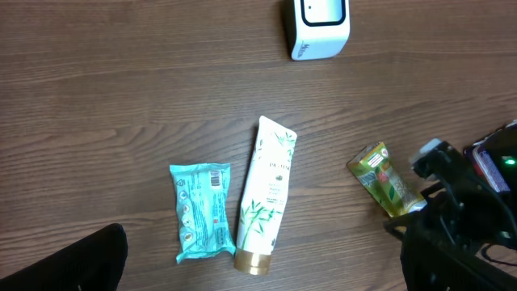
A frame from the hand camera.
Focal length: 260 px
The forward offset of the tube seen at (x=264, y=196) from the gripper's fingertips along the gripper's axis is 9 in.
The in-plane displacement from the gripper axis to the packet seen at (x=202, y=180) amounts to 3 in left and 5 in down.
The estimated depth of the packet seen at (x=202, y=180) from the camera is 14 in.
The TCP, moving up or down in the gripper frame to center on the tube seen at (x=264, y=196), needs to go 6 in down.
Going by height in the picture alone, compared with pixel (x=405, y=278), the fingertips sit higher.
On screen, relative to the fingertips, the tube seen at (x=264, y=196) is higher.
